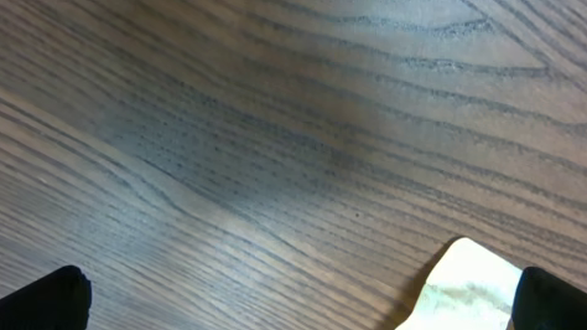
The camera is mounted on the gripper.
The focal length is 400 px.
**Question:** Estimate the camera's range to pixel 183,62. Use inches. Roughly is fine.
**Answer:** It's about 6in away.

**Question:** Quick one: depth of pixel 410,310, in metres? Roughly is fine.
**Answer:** 0.21m from the camera.

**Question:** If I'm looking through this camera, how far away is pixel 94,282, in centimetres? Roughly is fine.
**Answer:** It's roughly 20cm from the lens.

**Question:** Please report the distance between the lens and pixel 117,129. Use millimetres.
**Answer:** Close to 170mm.

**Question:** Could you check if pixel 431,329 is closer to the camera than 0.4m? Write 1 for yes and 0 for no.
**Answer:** 1

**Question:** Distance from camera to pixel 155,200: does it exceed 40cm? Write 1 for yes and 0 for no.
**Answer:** 0

